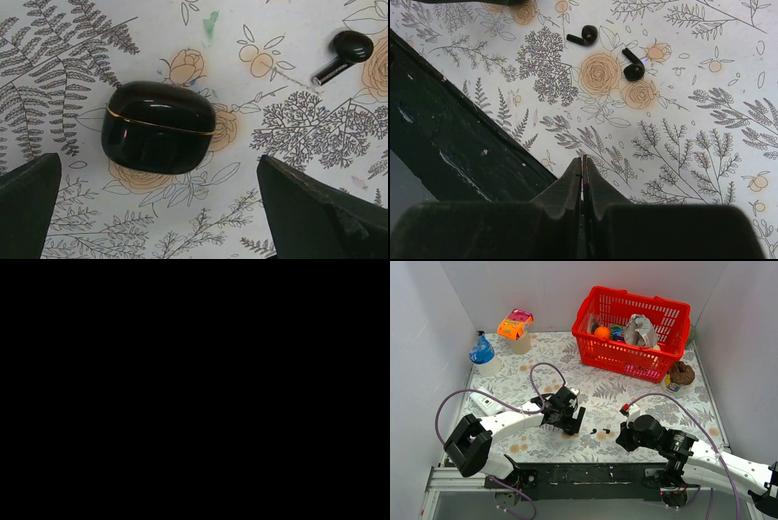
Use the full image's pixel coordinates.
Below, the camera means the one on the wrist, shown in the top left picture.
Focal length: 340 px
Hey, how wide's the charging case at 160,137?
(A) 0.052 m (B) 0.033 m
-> (A)
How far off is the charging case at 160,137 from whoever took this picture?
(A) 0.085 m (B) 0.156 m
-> (B)
